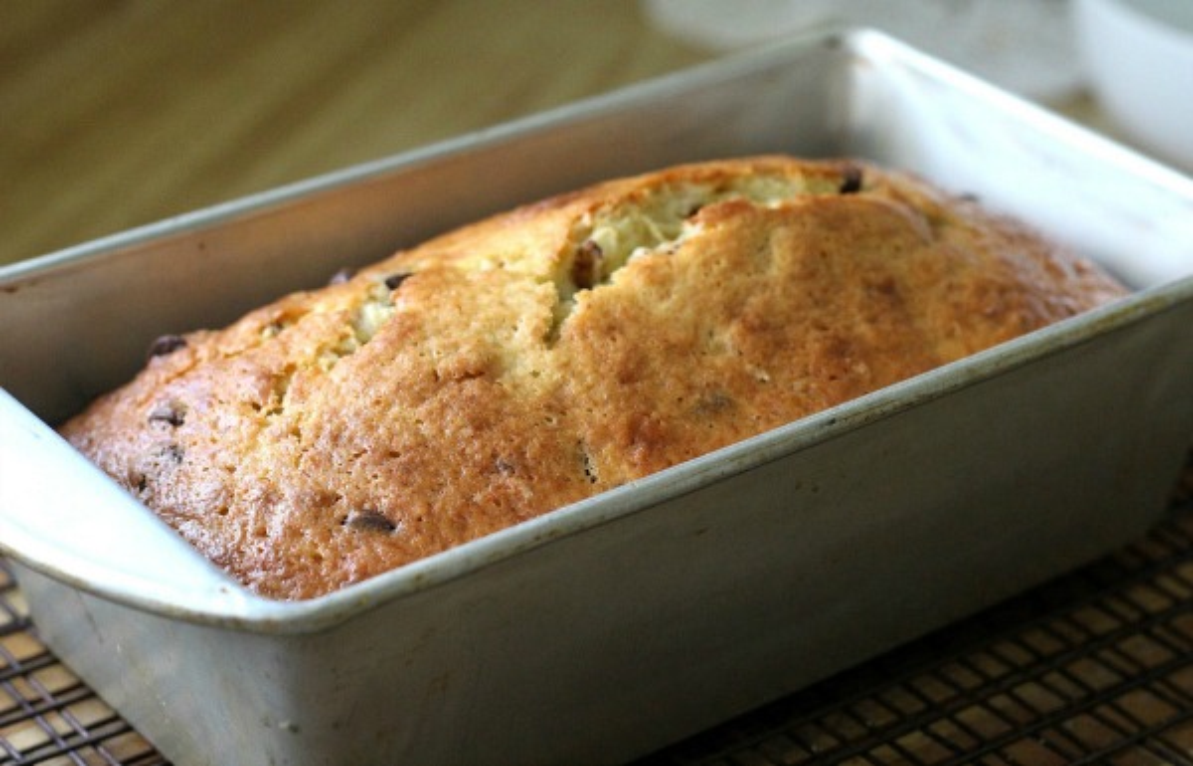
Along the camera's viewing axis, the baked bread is 17.5 inches out.
